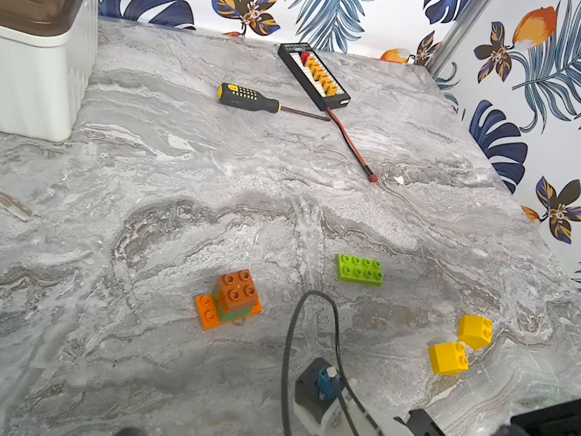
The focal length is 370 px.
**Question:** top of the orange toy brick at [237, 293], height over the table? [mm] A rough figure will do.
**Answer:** Its top is 28 mm up.

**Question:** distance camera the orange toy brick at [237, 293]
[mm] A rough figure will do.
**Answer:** About 372 mm from the camera.

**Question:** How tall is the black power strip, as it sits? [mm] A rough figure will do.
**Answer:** I'd say 23 mm.

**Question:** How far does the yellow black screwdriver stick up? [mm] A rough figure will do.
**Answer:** It stands 24 mm high.

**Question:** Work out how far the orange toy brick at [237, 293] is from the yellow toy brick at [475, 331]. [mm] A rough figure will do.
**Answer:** Estimated: 326 mm.

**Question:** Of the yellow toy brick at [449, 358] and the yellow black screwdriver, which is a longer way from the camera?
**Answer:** The more distant is the yellow black screwdriver.

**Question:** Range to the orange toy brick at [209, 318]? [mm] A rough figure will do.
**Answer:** Depth: 372 mm.

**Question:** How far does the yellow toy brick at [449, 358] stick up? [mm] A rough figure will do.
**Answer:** It's 21 mm tall.

